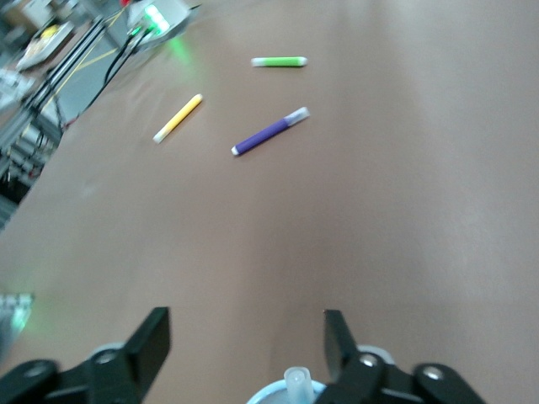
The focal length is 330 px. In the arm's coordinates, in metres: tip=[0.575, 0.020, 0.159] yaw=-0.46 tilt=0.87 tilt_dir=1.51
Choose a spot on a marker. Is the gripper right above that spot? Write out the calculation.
Marker: pixel (296, 117)
Spot straight below the gripper: (338, 375)
Error right in the image ≈ -0.011 m
Error up in the image ≈ 0.357 m
Image right, in the arm's axes = (cos(yaw), sin(yaw)) = (cos(-0.46), sin(-0.46)) = (0.896, -0.444)
Image up, in the arm's axes = (-sin(yaw), cos(yaw)) = (0.444, 0.896)
Move = error right × image right + error up × image up = -0.011 × (0.896, -0.444) + 0.357 × (0.444, 0.896) = (0.149, 0.325) m
Target = tip + move = (0.575, 0.020) + (0.149, 0.325) = (0.724, 0.345) m
Distance to move = √(0.149² + 0.325²) = 0.358 m
Lined up (within 0.02 m)? 0.358 ≥ 0.02, so no
